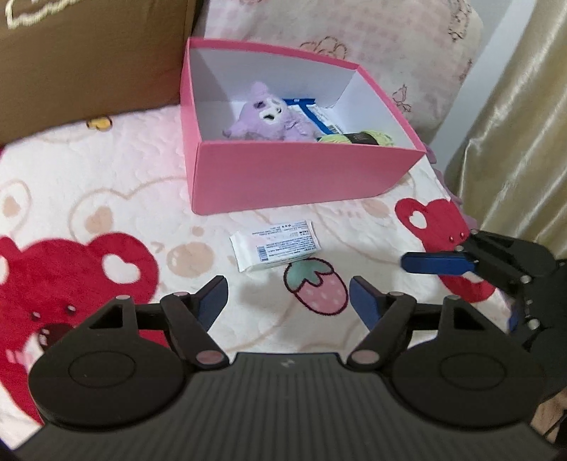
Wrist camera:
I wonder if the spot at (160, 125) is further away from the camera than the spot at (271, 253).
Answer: Yes
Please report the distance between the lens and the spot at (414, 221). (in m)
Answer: Roughly 0.382 metres
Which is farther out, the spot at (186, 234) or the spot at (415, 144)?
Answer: The spot at (415, 144)
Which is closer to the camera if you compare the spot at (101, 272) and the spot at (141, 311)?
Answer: The spot at (141, 311)
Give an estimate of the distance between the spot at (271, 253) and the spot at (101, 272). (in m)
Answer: Roughly 0.174 metres
